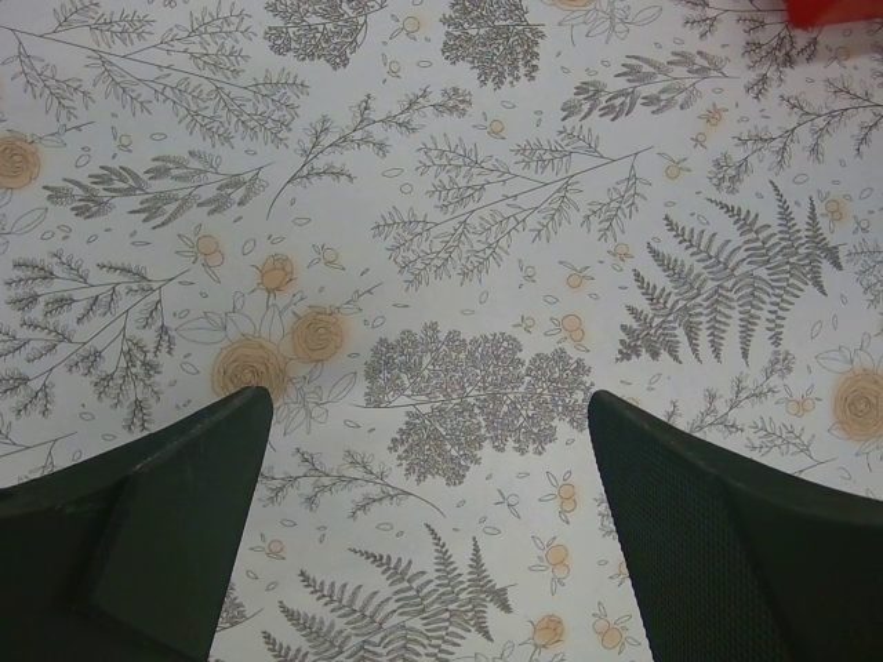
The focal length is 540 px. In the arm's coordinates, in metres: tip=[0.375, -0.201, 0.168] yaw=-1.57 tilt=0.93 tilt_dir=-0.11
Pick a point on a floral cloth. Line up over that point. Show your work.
Floral cloth: pixel (433, 221)
Going straight down, the gripper lands at: (388, 380)
Error right in the picture ~ 0.023 m
Error up in the picture ~ 0.087 m
Picture right, in the arm's axes = (cos(yaw), sin(yaw)) = (cos(-1.57), sin(-1.57)) = (0.001, -1.000)
Picture up, in the arm's axes = (-sin(yaw), cos(yaw)) = (1.000, 0.001)
Move = error right * picture right + error up * picture up = 0.023 * (0.001, -1.000) + 0.087 * (1.000, 0.001) = (0.087, -0.023) m
Target = tip + move = (0.375, -0.201) + (0.087, -0.023) = (0.462, -0.224) m
Length of the move = sqrt(0.087**2 + (-0.023)**2) = 0.090 m
Lined up before the move (within 0.02 m)? 0.090 >= 0.02, so no
